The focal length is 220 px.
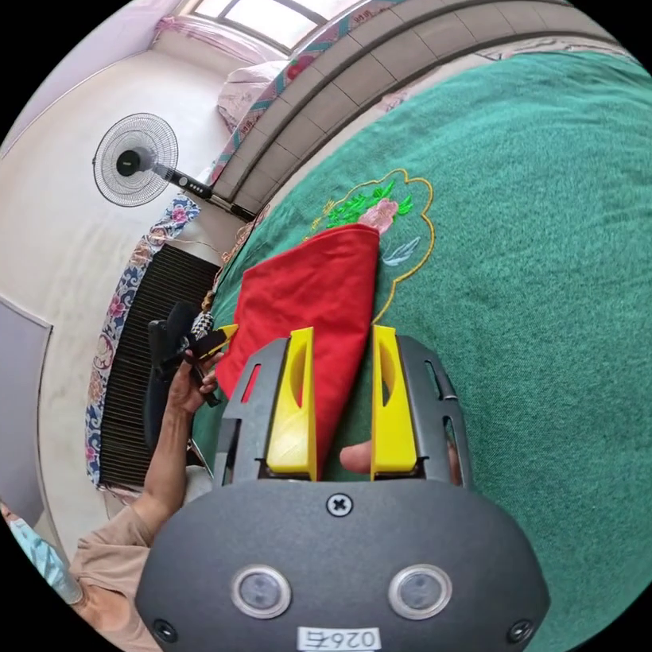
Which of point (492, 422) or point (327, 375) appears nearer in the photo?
point (492, 422)

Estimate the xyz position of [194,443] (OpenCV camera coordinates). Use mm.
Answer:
(-480, 407, 663)

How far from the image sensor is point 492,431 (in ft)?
0.363

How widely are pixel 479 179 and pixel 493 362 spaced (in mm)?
189

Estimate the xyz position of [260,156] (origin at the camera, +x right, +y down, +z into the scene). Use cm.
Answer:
(-44.4, -109.4, 119.7)

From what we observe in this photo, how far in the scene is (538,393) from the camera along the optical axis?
9.5cm

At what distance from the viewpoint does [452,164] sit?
203 millimetres

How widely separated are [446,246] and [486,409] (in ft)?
0.485

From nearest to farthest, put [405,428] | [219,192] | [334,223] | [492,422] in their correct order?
[405,428]
[492,422]
[334,223]
[219,192]

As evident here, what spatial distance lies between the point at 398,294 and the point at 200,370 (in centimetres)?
39.0

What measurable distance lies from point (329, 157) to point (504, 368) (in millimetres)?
609

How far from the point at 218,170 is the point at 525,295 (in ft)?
5.997

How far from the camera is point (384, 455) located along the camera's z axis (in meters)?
0.060

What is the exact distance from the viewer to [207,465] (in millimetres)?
499

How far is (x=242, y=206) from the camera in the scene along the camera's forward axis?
160.0 centimetres

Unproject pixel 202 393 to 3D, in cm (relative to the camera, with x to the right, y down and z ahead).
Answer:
(-24.9, 13.1, 40.0)

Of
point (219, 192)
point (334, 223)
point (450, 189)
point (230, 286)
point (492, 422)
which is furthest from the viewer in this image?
point (219, 192)

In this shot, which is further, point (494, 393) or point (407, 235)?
point (407, 235)

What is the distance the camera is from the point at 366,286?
22.9 centimetres

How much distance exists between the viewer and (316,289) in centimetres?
26.6

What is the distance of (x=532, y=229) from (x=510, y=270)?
44 millimetres

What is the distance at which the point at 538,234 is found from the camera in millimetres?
116

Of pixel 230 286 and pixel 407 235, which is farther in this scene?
pixel 230 286
